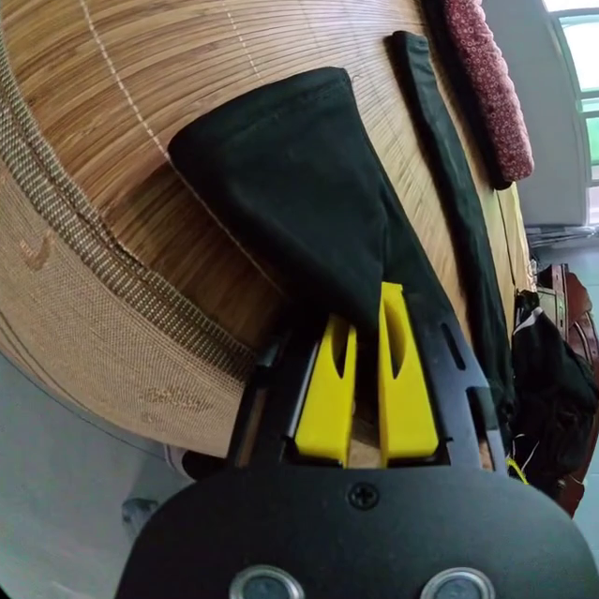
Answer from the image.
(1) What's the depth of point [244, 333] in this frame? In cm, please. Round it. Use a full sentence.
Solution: Point [244, 333] sits 13cm from the camera.
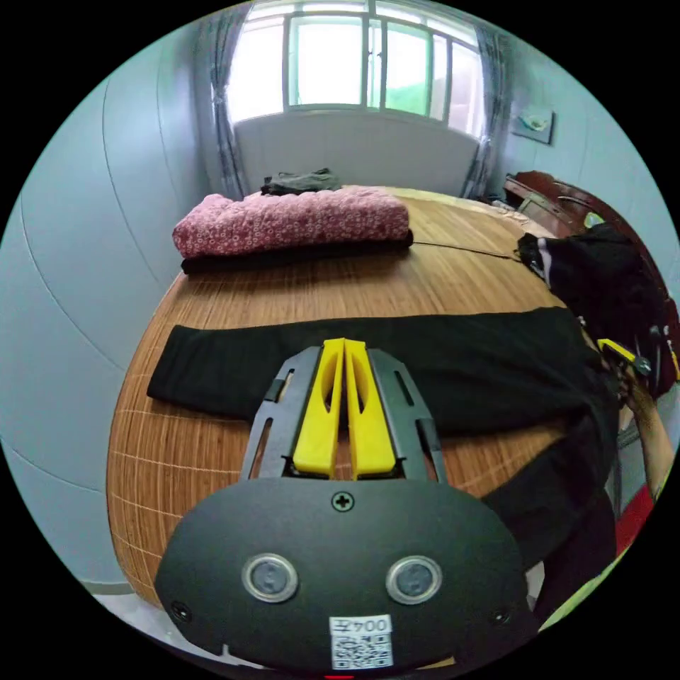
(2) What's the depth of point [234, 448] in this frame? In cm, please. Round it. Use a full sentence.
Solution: Point [234, 448] sits 22cm from the camera.
